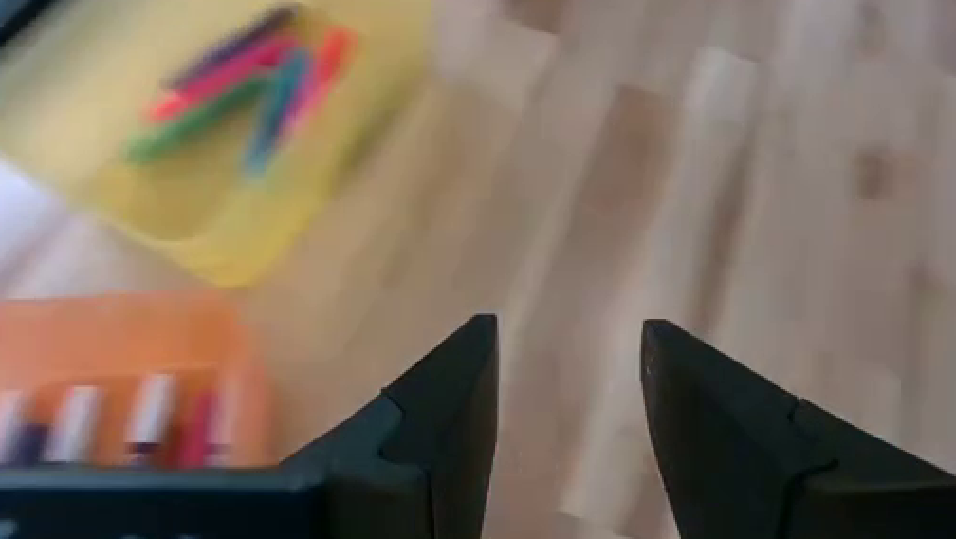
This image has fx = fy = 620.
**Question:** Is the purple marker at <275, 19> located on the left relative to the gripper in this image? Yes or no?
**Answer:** yes

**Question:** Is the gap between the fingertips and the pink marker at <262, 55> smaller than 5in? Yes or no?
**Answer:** no

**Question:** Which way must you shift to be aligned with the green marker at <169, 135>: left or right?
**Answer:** left

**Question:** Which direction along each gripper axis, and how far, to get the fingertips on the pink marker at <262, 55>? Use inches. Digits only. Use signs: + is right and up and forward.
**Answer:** (-6.1, 1.5, 9.9)

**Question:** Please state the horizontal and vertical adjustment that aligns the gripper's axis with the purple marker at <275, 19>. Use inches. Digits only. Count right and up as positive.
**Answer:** (-6.1, 2.2)

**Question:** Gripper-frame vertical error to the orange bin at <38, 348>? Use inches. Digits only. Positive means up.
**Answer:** -2.4

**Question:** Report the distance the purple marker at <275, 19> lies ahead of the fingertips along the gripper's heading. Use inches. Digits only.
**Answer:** 10.8

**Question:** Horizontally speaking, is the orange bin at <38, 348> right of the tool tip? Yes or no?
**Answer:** no

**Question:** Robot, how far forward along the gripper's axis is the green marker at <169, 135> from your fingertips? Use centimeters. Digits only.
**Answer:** 21.4

